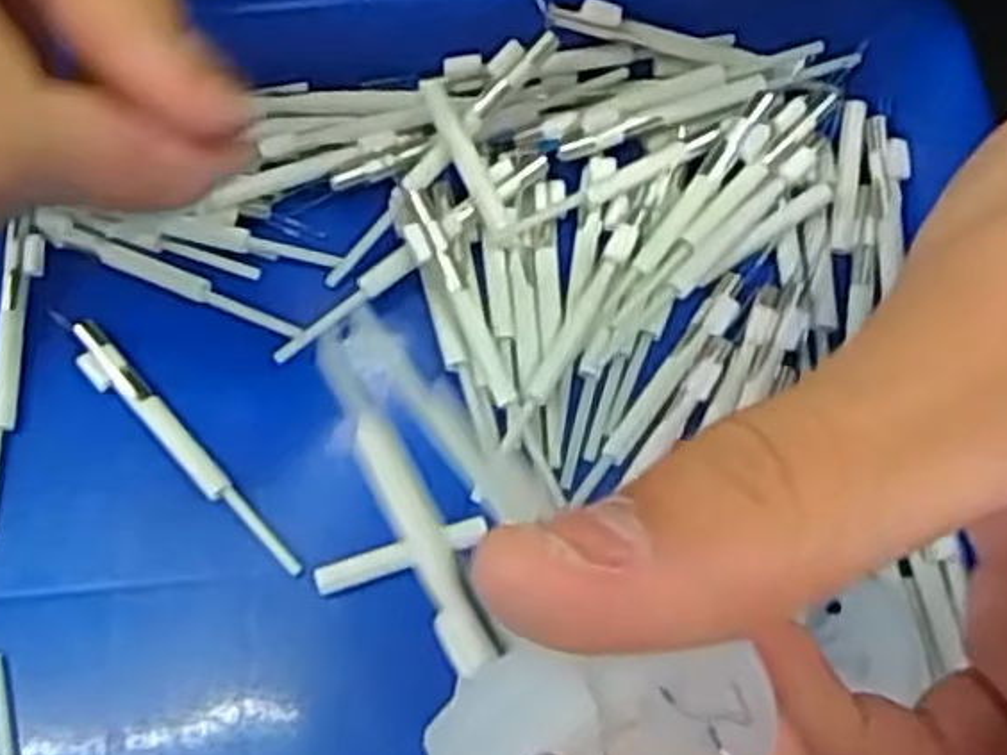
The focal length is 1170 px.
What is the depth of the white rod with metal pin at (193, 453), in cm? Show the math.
Edges: (68, 321), (289, 575)
Real size: about 6.7 cm
Apparent size = sqrt((289 - 68)^2 + (575 - 321)^2) = 337 px
Depth = focal length * real size / apparent size = 1170 * 6.7 / 337 = 23.3 cm
